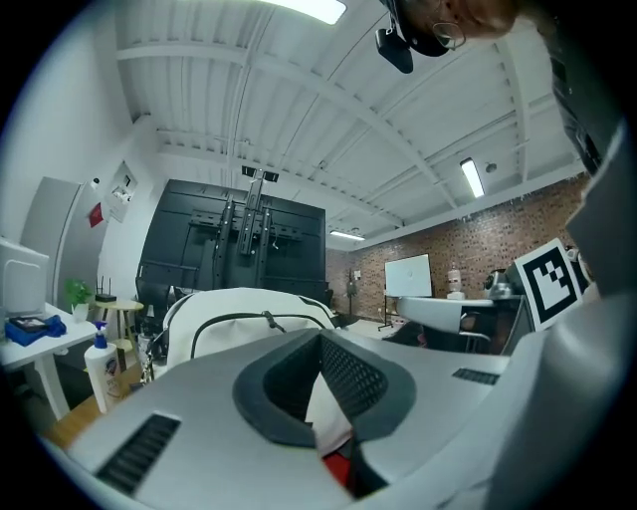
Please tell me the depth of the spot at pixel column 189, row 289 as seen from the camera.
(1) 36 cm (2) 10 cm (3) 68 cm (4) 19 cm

3

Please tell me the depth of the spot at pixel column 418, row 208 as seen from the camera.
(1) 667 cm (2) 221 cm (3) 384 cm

3

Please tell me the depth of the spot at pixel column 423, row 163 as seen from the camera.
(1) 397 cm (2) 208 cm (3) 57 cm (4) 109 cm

2

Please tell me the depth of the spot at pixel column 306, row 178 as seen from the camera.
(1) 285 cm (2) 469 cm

1

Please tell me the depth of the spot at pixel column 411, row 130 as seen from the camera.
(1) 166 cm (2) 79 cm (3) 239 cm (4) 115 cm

1

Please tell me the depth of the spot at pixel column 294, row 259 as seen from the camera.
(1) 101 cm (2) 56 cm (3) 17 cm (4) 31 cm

1

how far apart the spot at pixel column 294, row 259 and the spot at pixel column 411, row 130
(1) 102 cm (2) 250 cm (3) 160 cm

2

